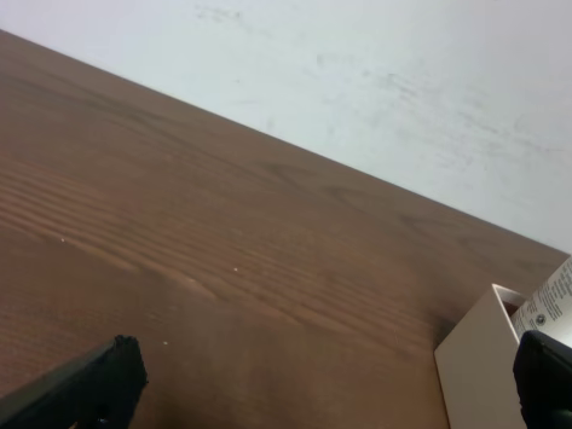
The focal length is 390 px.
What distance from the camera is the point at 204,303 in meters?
0.314

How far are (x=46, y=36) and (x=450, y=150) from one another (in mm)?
616

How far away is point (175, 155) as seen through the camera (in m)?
0.476

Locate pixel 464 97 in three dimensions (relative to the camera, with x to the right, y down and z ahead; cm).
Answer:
(25.7, -16.8, 54.1)

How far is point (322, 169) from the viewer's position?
57.8 centimetres

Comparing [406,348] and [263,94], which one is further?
[263,94]

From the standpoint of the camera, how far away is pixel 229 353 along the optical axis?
0.284m

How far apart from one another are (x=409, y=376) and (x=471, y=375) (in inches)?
2.03

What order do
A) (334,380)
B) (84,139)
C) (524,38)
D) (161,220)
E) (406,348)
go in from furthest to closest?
(524,38) → (84,139) → (161,220) → (406,348) → (334,380)

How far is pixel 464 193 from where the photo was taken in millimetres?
621

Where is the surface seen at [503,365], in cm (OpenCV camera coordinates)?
(14.9, 10.4, 25.5)

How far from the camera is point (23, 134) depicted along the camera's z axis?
0.411m

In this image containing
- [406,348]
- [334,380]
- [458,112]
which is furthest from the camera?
[458,112]

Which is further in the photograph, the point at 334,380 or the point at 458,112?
the point at 458,112

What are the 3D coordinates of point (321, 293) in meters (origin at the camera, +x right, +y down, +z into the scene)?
(0.033, 0.074, 0.367)

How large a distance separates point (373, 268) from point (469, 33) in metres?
0.343

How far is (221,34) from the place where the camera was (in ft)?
1.805

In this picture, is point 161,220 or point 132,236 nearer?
point 132,236

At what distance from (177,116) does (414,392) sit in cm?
45.3

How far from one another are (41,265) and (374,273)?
0.297 metres

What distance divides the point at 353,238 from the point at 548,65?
0.364m

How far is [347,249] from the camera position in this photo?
0.438 m

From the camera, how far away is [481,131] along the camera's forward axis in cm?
56.3
